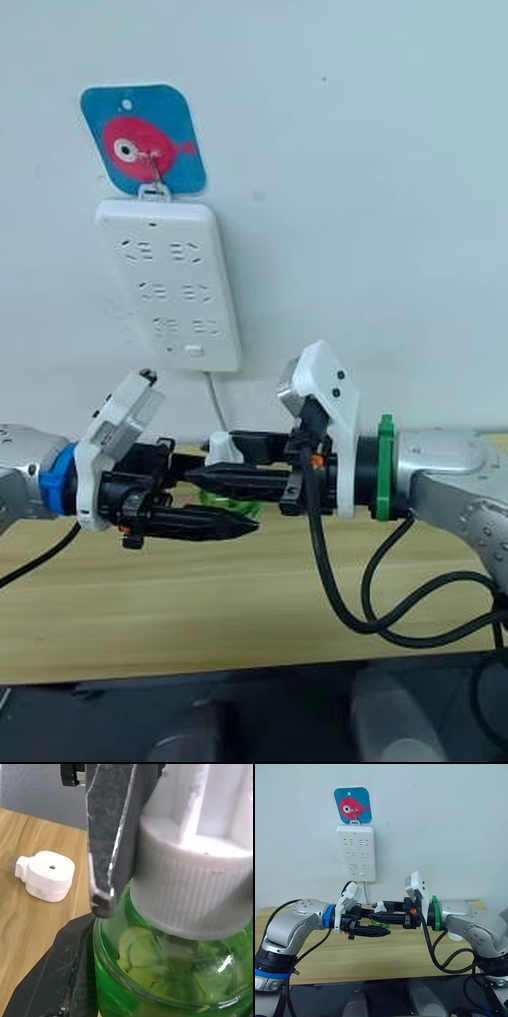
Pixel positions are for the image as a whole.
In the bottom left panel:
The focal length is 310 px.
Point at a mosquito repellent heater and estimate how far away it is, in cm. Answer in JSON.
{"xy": [45, 876], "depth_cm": 37.8}
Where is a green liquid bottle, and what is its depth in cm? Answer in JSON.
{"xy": [182, 975], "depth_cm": 6.2}
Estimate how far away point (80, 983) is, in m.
0.065
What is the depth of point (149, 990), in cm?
6.3
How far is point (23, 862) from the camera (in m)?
0.399
